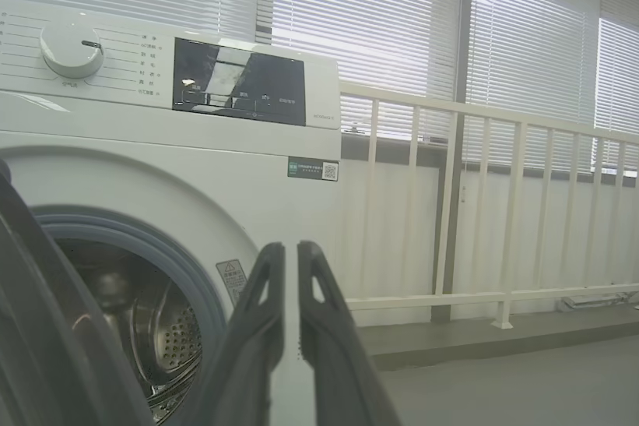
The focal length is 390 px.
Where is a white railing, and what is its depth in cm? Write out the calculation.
Location: (608, 260)
Endpoints: (505, 327), (530, 115)
Size in the image = √((530 - 505)² + (327 - 115)²) = 213 px
Real size ≈ 87.2 cm
Depth = focal length × real size / size in the image = 390 × 87.2 / 213 = 159.7 cm
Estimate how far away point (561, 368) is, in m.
1.359
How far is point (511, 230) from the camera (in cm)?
157.2
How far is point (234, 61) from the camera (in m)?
0.424
